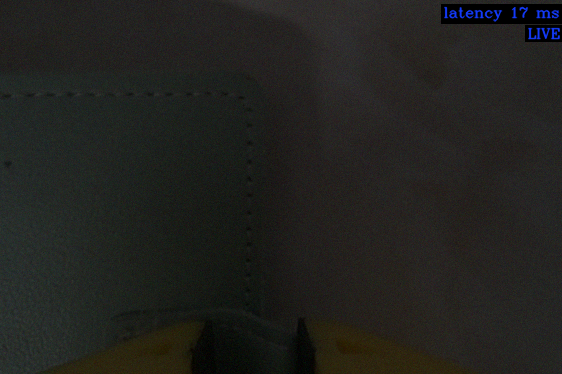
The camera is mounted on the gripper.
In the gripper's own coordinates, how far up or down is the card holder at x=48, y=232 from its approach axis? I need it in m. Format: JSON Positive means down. {"down_m": -0.018}
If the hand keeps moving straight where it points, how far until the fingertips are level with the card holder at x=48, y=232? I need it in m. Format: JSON {"estimate_m": 0.009}
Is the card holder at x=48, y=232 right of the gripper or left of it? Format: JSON {"estimate": "left"}
